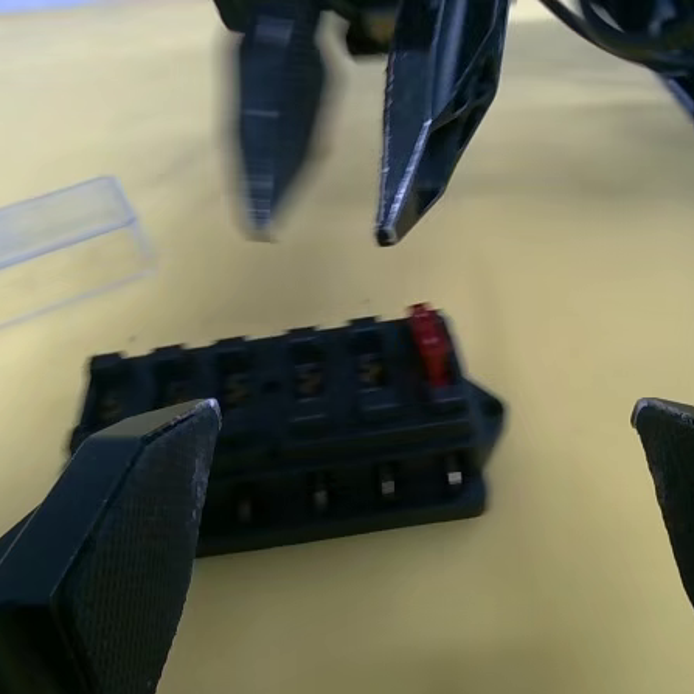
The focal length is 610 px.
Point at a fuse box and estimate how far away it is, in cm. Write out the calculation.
Position in the image: (284, 427)
Endpoints: (272, 336), (303, 540)
Apparent size = √((303 − 272)² + (540 − 336)²) = 206 px
Actual size ≈ 4.9 cm
Depth = focal length × actual size / apparent size = 610 × 4.9 / 206 = 14.5 cm
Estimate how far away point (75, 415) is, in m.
0.172
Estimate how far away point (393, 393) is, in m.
0.135
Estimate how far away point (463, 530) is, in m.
0.144
